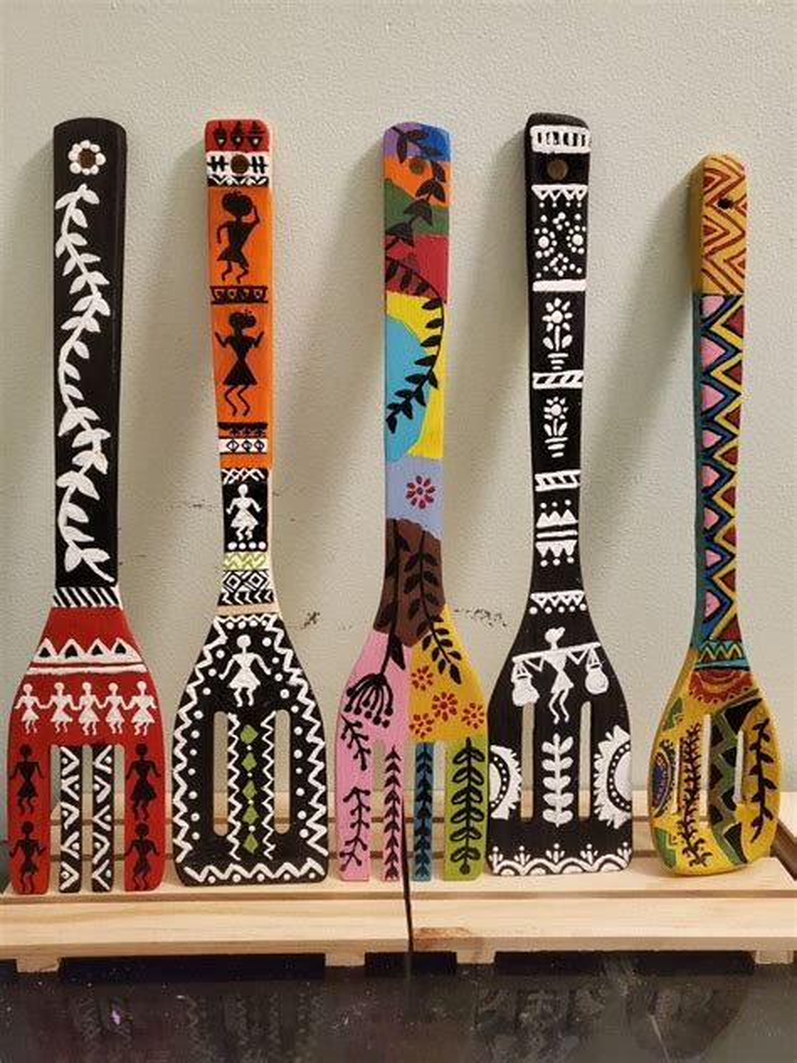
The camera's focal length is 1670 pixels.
Edge to edge, how wide is the wooden spatula handle at pixel 720,377? I need it in millimetres. A rough figure will do. Return JSON.
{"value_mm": 17}

Tell me which is bigger: the multicolored spatula at pixel 83,602 or the wooden spatula handle at pixel 720,377. Return JSON.
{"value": "multicolored spatula"}

How long is the painted wooden spatula at pixel 248,597 from one end to the other? I need it in millimetres. A rough figure will do. Return JSON.
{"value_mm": 295}

Compute the depth of the painted wooden spatula at pixel 248,597 in camera coordinates. I need it in millimetres. A rough figure will do. Return JSON.
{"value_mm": 648}

Using depth, how far is the multicolored spatula at pixel 83,602 from the wooden spatula handle at pixel 720,377? I need it in millimetres. A rough figure will do. Return JSON.
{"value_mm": 263}

